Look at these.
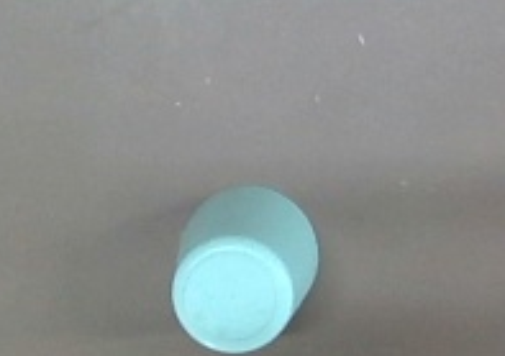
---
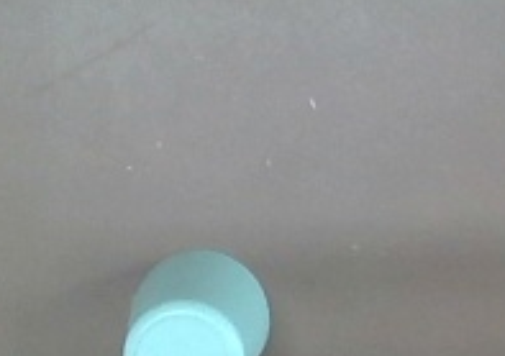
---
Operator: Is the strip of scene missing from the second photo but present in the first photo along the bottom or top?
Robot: bottom
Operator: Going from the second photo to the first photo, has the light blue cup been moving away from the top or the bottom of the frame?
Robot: the bottom
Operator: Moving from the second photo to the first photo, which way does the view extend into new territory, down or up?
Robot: down
